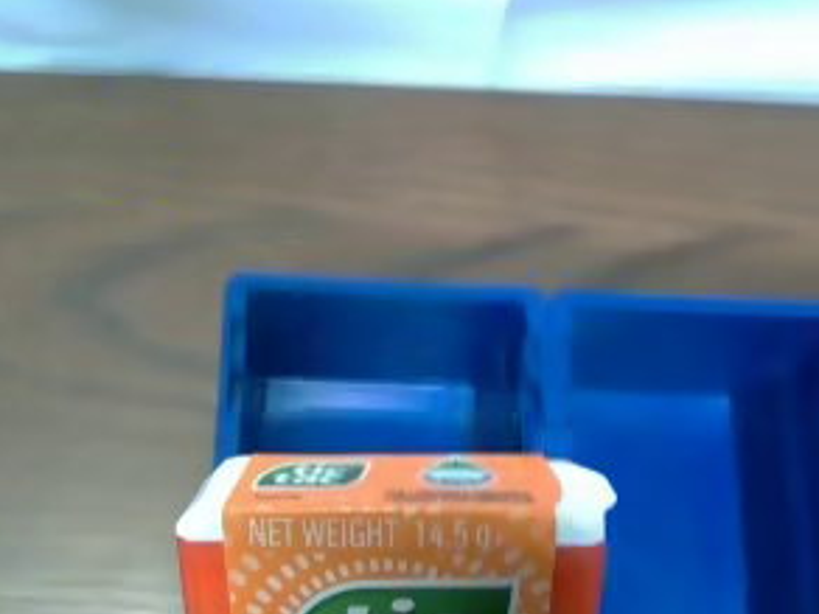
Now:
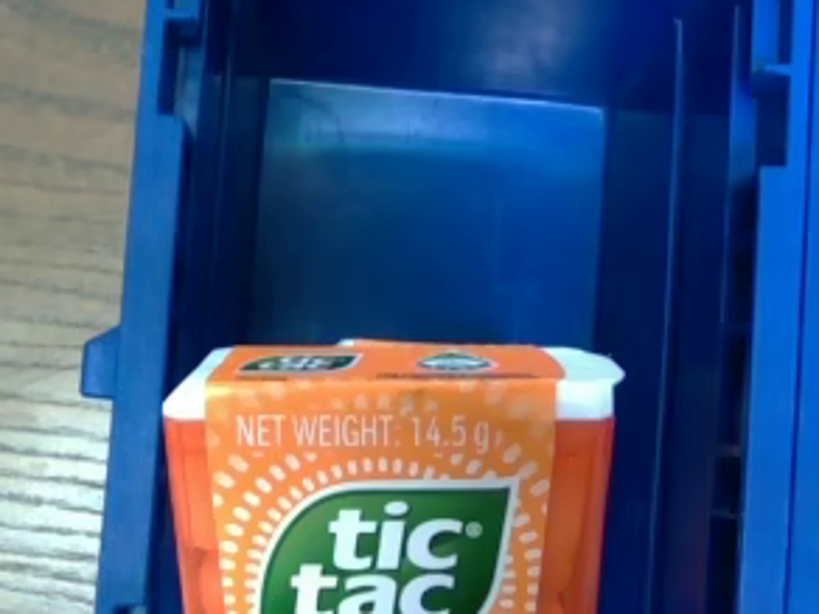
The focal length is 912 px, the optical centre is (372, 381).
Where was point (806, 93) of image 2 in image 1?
[550, 386]
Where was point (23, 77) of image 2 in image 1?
[112, 384]
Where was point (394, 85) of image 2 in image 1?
[343, 378]
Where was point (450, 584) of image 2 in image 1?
moved
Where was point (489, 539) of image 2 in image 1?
moved
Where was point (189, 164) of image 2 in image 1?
[242, 439]
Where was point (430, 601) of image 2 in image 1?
moved
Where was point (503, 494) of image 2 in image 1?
moved
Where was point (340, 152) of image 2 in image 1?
[312, 420]
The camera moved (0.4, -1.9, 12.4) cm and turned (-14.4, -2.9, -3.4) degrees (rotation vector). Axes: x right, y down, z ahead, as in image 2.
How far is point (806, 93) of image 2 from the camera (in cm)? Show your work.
In image 1: (550, 386)
Lens distortion: small
Corrected for the turn = (550, 386) rotated by (14.4, 2.9, 3.4) degrees = (611, 164)
Parallax in x = 611 - 806 = -195 px
Pixels from centre = 611 - 372 = 239 px
Depth = (focal length × move right - pixels from centre × move ahead) / parallax = (912 × 0.4 - 239 × 12.4) / (-195) = (364.8 - 2963.6) / (-195) = -2598.8 / (-195) = 13.3 cm
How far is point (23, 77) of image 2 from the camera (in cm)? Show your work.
In image 1: (112, 384)
Lens distortion: small
Corrected for the turn = (112, 384) rotated by (14.4, 2.9, 3.4) degrees = (161, 137)
Parallax in x = 161 - 23 = 138 px
Pixels from centre = 161 - 372 = -211 px
Depth = (focal length × move right - pixels from centre × move ahead) / parallax = (912 × 0.4 - (-211) × 12.4) / 138 = (364.8 - (-2616.4)) / 138 = 2981.2 / 138 = 21.6 cm
